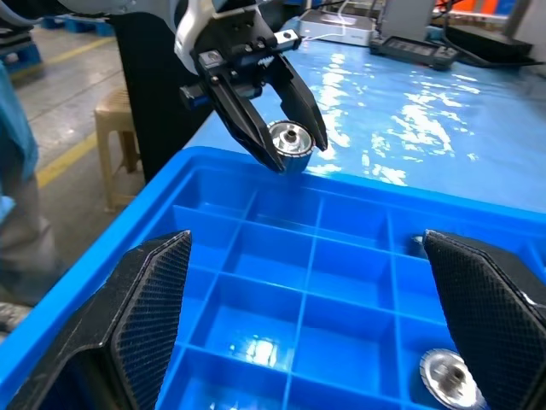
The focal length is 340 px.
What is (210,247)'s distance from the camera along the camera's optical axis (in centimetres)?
25.0

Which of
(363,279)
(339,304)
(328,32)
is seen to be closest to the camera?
(339,304)

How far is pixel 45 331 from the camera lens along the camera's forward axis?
148 millimetres

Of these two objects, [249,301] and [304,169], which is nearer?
[249,301]

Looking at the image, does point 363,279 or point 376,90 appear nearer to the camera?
point 363,279

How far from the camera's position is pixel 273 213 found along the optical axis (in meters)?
0.274

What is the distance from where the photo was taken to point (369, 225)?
261 mm

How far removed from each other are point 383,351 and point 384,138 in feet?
1.014

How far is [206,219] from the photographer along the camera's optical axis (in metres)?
0.238

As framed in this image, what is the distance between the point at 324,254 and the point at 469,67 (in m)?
0.769

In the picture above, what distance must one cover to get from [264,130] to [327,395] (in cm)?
15.1

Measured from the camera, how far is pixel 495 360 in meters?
0.069

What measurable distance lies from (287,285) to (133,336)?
0.572ft

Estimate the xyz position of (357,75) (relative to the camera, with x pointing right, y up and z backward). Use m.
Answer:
(0.166, 0.254, -0.630)

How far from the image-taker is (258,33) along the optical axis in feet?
0.755

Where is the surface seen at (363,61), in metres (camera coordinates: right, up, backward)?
(0.205, 0.323, -0.721)

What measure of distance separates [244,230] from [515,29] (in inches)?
38.57

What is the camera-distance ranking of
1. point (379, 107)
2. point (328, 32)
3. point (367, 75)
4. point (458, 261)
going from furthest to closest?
point (328, 32), point (367, 75), point (379, 107), point (458, 261)

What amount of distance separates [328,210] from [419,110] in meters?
0.351

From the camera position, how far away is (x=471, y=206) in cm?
24.0

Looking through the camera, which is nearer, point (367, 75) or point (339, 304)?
point (339, 304)

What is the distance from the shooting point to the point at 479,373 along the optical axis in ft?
0.245

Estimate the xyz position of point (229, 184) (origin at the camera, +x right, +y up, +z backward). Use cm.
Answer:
(-3.3, 1.9, -27.3)
